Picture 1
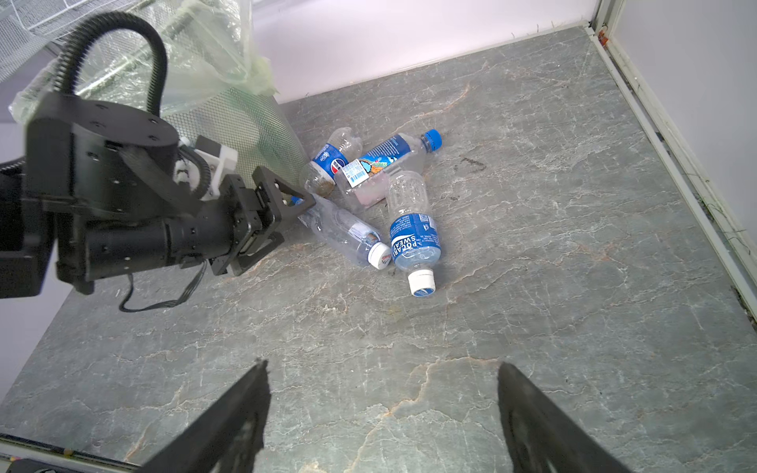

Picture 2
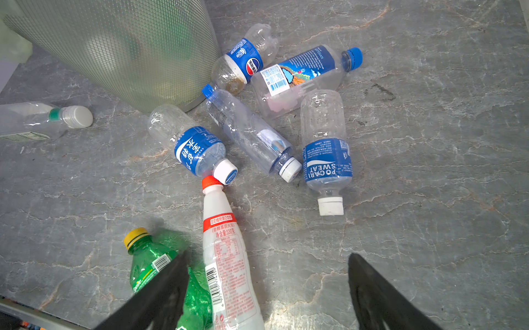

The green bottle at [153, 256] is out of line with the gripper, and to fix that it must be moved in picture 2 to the right.
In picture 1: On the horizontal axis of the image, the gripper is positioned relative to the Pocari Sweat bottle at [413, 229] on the left.
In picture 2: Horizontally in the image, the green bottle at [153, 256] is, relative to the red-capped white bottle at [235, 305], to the left.
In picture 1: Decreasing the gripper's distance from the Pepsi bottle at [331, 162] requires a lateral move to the left.
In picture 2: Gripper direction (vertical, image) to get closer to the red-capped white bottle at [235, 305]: down.
